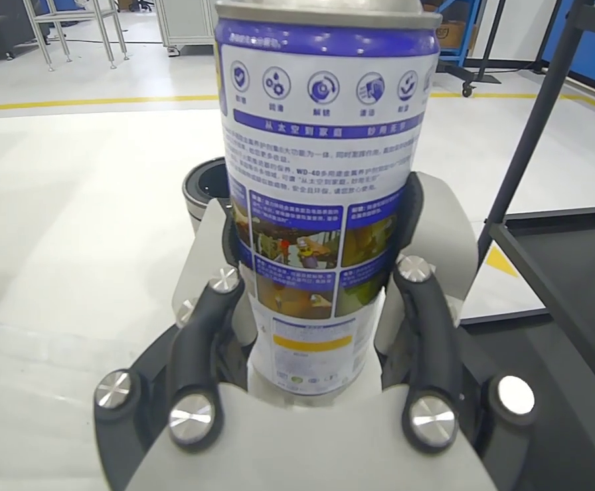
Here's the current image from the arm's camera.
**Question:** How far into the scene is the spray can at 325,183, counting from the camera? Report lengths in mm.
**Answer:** Roughly 81 mm.

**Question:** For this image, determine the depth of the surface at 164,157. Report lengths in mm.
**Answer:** Roughly 313 mm.

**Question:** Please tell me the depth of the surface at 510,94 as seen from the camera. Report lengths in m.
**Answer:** Roughly 2.063 m.

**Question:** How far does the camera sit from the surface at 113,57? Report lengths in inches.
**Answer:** Roughly 107.6 in.

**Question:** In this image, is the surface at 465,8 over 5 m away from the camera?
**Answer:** No.

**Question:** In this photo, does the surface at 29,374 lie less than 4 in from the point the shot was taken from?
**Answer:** No.

